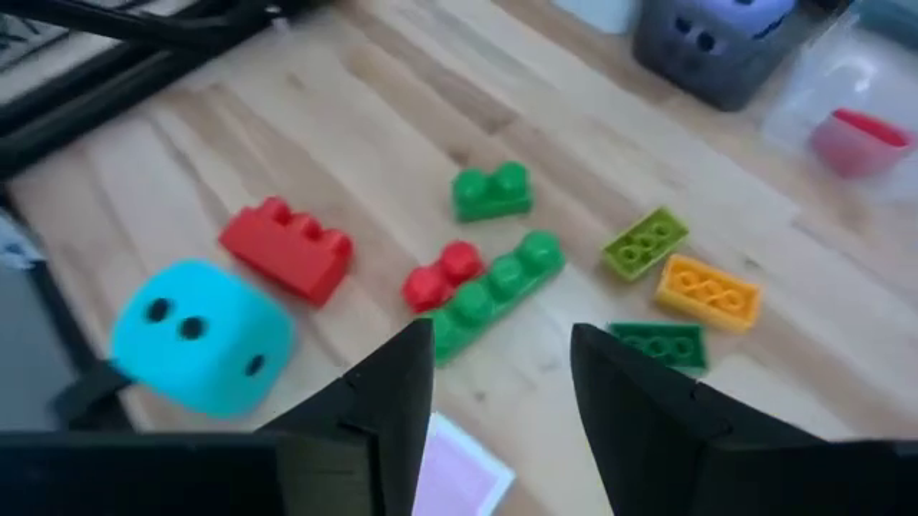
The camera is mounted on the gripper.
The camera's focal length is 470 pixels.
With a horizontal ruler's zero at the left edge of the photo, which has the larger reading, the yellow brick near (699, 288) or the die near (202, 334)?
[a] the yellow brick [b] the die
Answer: a
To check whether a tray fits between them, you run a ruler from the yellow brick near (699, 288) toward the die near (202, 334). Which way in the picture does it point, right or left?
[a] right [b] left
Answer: b
